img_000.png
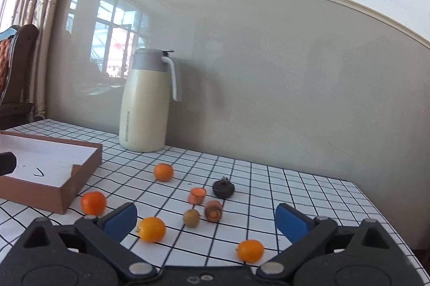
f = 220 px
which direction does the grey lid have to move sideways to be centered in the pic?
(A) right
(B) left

A

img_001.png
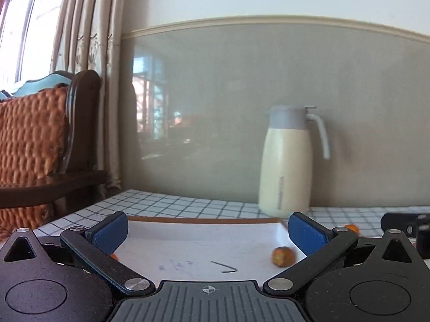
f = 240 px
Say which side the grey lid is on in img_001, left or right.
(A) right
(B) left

A

